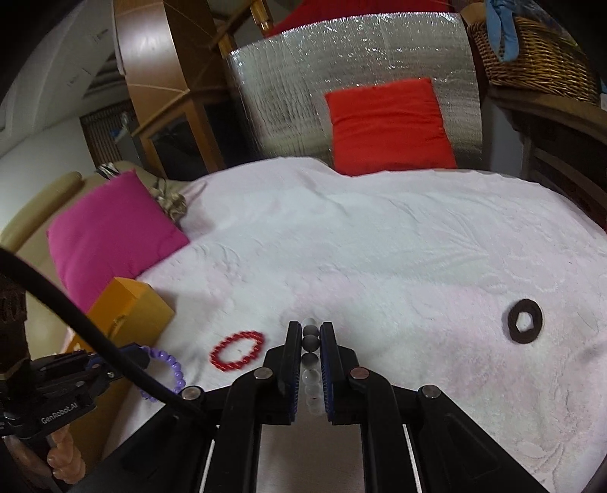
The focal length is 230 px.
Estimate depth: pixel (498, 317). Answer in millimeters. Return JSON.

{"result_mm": 165}

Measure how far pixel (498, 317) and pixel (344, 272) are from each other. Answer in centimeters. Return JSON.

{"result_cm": 18.2}

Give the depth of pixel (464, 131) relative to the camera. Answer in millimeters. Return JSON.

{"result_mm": 642}

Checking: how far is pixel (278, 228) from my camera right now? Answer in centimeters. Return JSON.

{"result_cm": 43.8}

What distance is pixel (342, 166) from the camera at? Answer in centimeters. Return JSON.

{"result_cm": 68.9}

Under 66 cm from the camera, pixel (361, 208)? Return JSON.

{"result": true}

